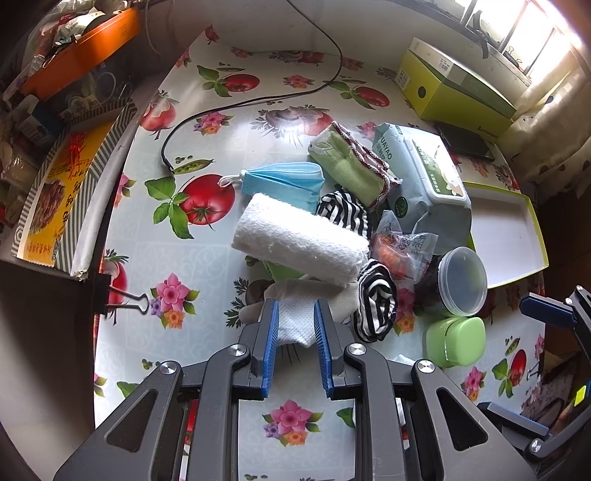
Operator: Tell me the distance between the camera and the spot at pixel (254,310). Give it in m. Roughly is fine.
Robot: about 0.20 metres
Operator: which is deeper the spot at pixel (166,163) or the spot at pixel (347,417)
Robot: the spot at pixel (166,163)
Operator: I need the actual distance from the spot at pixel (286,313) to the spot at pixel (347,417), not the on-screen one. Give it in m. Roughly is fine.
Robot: about 0.14 metres
